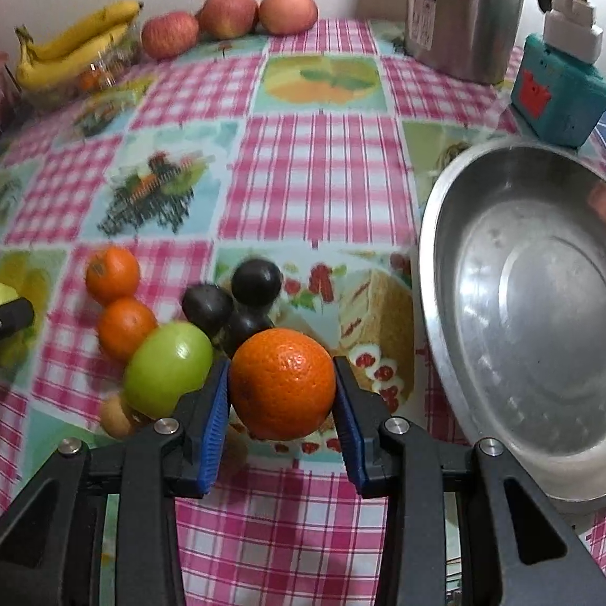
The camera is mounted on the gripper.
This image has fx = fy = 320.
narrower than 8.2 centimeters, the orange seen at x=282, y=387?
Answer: Yep.
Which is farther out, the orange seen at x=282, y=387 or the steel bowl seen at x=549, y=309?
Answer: The steel bowl.
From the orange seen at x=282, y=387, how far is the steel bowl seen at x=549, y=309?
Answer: Roughly 17 centimeters.
